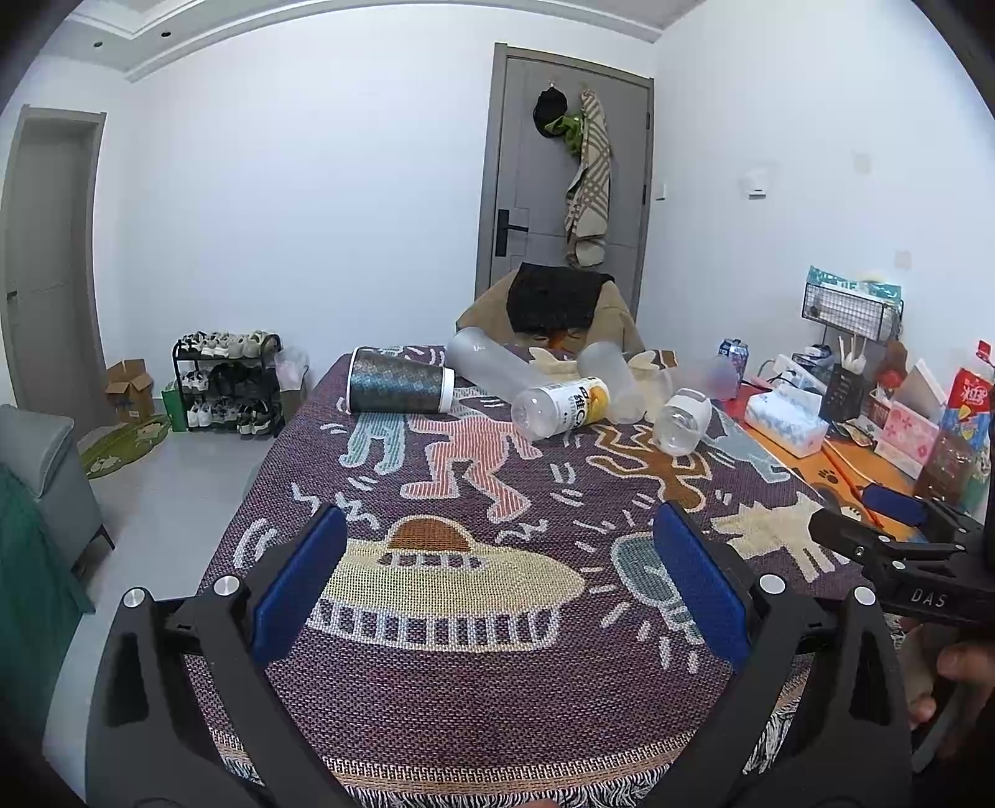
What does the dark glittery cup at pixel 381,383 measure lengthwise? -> 13.5 cm
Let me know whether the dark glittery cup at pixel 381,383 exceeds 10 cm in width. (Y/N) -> N
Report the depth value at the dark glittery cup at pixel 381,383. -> 46.5 cm
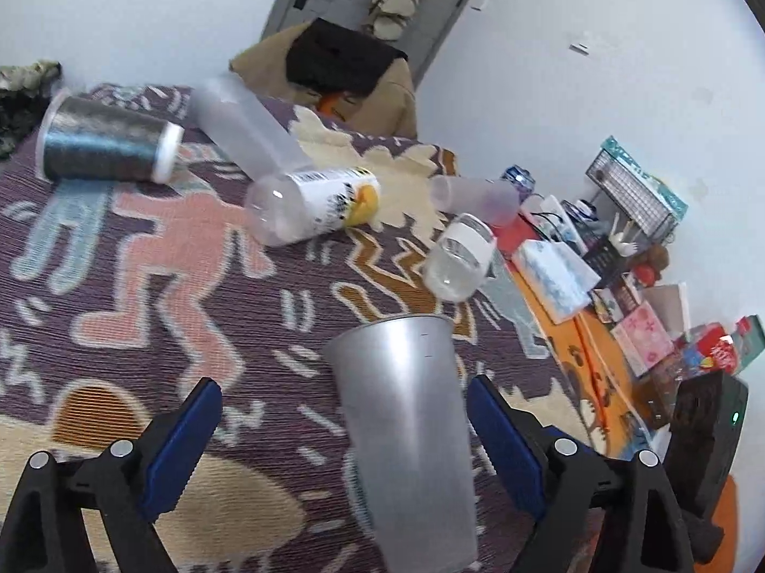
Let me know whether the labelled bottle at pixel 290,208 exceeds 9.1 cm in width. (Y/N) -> N
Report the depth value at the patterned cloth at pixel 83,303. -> 18.2 cm
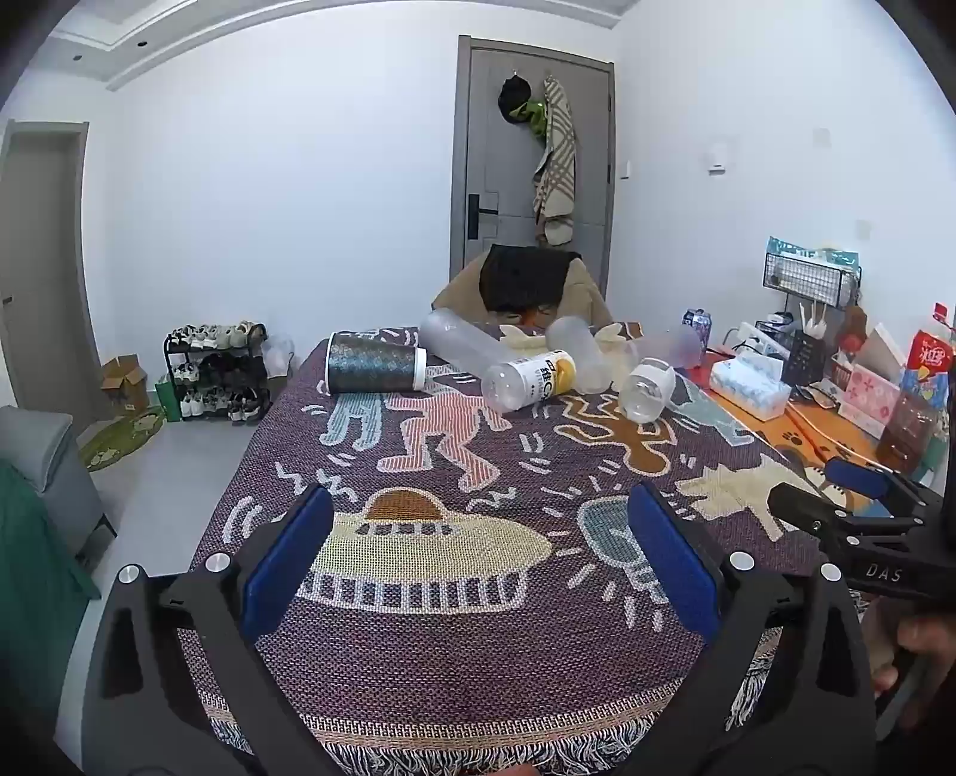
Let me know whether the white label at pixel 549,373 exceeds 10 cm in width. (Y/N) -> N
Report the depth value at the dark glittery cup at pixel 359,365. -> 47.1 cm
